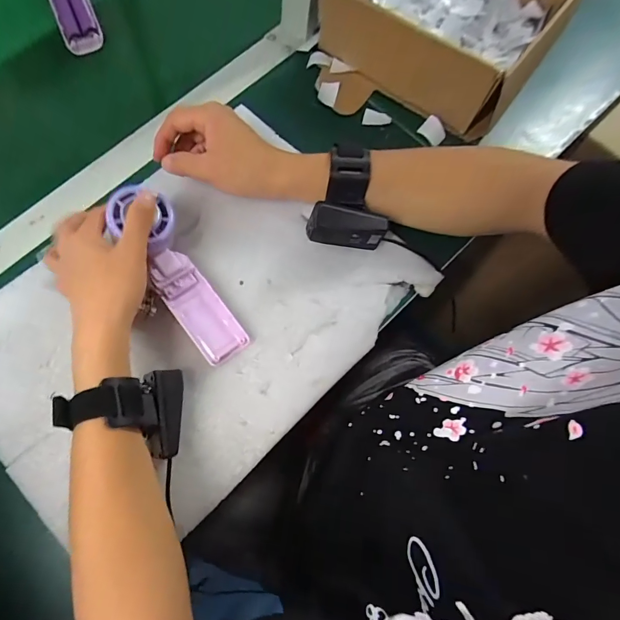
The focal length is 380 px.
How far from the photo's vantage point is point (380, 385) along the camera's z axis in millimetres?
515

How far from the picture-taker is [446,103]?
1.588ft

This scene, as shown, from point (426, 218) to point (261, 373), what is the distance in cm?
21.3

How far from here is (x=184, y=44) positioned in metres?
0.67

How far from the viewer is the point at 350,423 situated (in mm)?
356

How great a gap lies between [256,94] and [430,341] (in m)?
0.47

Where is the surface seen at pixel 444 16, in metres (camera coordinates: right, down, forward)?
(0.141, -0.320, 0.498)

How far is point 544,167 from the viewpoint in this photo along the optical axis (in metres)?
0.37

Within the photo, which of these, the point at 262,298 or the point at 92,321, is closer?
the point at 92,321

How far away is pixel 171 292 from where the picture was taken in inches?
13.15

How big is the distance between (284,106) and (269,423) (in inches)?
13.42

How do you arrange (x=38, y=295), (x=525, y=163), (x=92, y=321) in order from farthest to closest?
(x=525, y=163)
(x=38, y=295)
(x=92, y=321)

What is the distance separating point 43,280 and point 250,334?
205mm

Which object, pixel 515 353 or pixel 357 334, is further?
pixel 357 334

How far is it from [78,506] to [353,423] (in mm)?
235

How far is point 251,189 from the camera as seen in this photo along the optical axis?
37.2 centimetres

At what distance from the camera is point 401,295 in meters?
0.39

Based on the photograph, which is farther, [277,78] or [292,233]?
[277,78]

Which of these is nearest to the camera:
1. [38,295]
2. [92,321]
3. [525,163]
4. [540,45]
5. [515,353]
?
[92,321]

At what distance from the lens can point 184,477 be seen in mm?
295

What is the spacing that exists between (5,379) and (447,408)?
0.37 meters

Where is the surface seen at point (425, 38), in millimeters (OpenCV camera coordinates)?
(107, -262, 437)

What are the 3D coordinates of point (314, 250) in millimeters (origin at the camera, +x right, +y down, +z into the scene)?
(0, -55, 394)
